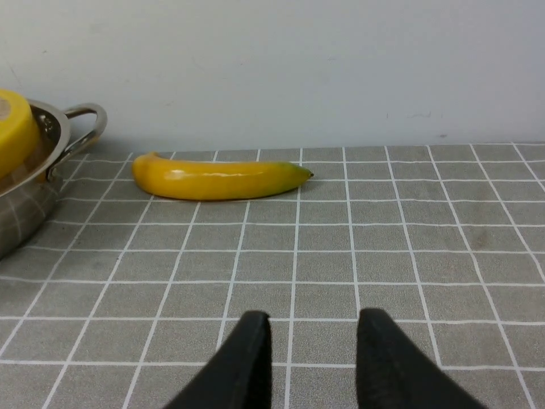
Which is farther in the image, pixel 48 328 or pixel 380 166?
pixel 380 166

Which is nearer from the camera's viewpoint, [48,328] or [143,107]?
[48,328]

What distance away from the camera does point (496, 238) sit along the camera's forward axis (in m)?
0.42

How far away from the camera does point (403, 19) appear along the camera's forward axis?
51.2 centimetres

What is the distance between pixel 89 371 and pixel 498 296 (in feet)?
0.93

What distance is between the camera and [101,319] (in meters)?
0.37

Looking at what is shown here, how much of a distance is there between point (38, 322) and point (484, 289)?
322 mm

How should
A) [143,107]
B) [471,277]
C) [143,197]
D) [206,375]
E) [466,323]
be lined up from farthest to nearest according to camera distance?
[143,107]
[143,197]
[471,277]
[466,323]
[206,375]

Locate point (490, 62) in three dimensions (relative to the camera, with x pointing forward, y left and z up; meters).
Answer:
(0.533, -0.227, 0.149)

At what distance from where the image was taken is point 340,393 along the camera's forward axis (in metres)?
0.30

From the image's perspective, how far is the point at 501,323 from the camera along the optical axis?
34.4 cm

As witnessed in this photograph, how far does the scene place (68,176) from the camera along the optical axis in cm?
55.8

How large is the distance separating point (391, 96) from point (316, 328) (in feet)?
1.01

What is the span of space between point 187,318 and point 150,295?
0.04 m

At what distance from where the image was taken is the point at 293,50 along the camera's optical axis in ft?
1.75

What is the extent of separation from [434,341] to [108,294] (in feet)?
0.78

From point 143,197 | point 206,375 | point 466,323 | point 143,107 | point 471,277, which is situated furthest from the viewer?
point 143,107

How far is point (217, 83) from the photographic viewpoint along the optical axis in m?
0.56

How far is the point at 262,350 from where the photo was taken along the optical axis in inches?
3.83

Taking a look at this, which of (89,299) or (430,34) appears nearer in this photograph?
(89,299)

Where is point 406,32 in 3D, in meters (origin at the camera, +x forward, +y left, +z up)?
(0.519, -0.135, 0.174)

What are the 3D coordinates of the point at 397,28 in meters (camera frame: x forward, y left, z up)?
(0.517, -0.125, 0.177)

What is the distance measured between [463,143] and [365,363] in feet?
1.77
